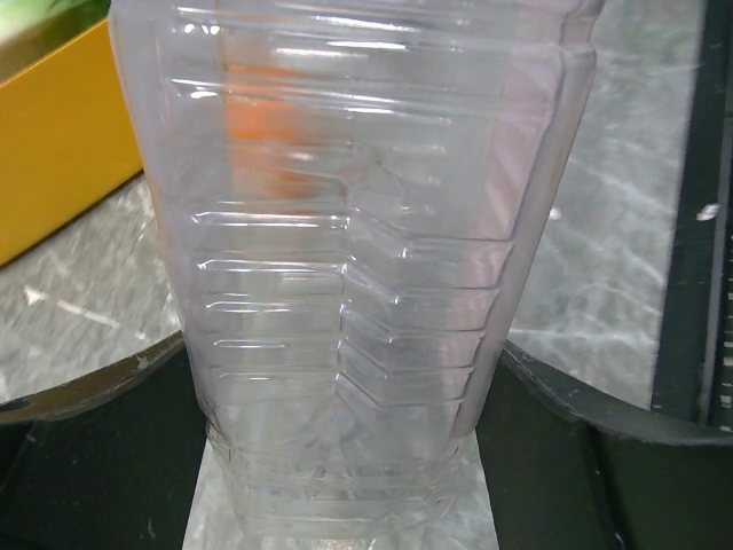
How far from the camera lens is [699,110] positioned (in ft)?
1.071

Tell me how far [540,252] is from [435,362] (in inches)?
8.53

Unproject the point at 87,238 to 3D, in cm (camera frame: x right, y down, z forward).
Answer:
(-22.3, -3.1, 35.7)

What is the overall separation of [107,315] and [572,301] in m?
0.316

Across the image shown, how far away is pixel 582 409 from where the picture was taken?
3.04 inches

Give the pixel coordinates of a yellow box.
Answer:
[57, 138]

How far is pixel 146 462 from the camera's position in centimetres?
9.3

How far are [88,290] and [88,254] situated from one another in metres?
0.033

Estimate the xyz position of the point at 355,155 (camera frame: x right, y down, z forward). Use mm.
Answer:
(-2, -20, 74)

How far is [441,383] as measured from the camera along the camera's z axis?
0.105 m

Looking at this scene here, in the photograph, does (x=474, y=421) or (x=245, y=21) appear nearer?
(x=245, y=21)

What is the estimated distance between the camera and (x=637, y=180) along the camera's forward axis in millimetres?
303

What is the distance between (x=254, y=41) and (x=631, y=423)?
8.3 cm

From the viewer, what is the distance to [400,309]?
0.090m

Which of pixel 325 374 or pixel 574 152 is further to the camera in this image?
pixel 574 152

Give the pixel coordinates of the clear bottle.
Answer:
(345, 288)

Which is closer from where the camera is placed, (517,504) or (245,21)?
(245,21)

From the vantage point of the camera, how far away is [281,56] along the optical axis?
0.222ft

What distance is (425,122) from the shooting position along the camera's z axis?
72 mm
